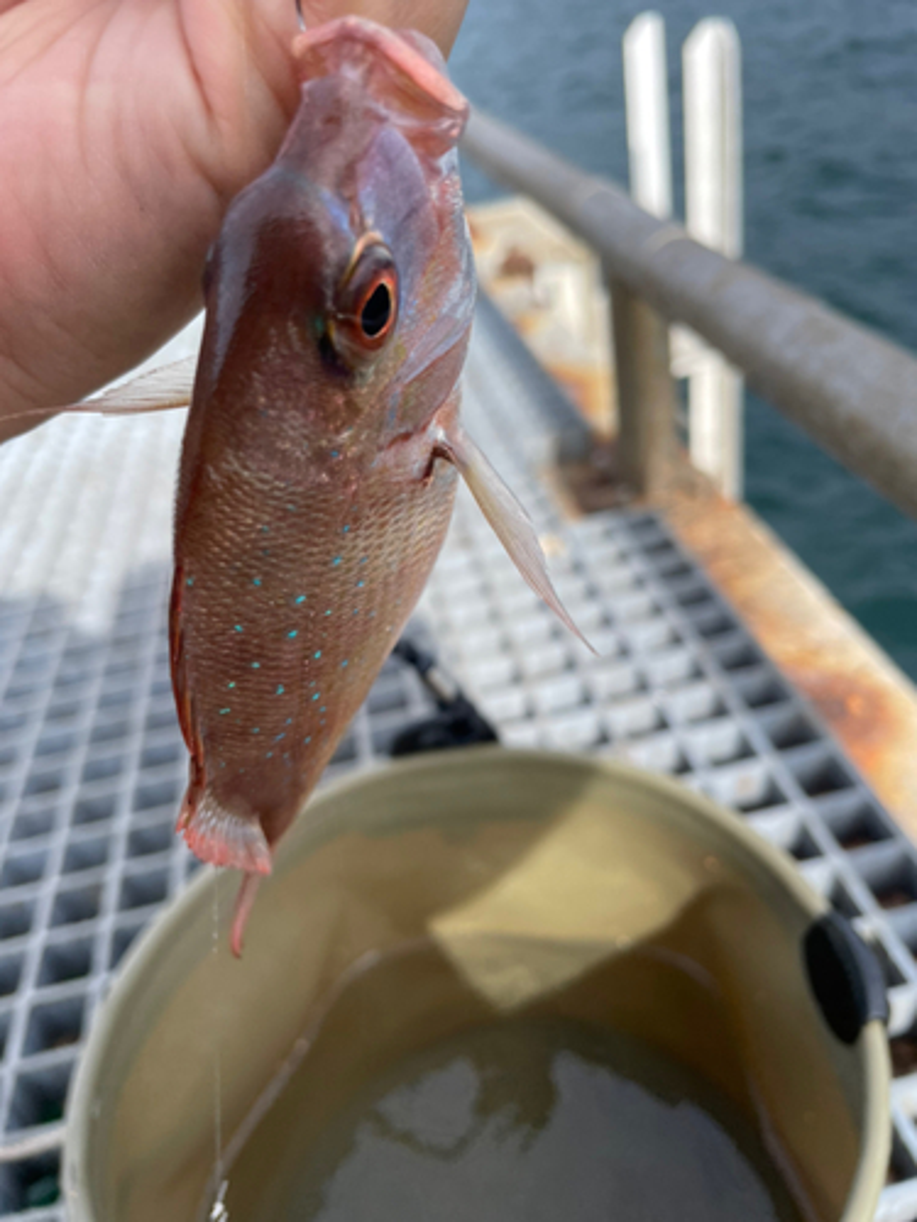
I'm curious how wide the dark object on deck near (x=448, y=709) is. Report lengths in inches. about 2.0 in
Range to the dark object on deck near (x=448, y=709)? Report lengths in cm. about 60.1 cm
